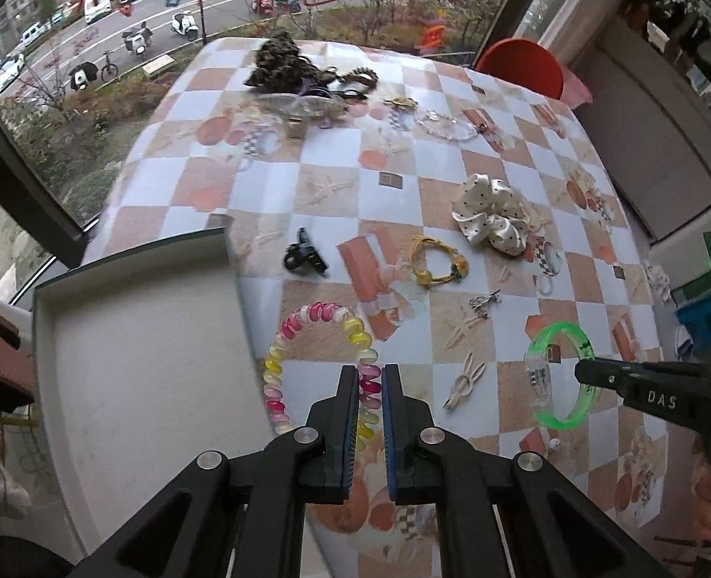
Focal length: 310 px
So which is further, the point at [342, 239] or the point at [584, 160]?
the point at [584, 160]
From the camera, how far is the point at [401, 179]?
about 318 millimetres
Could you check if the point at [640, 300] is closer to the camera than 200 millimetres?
no
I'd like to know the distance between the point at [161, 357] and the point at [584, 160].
about 657 millimetres
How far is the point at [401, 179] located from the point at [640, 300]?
about 391 millimetres
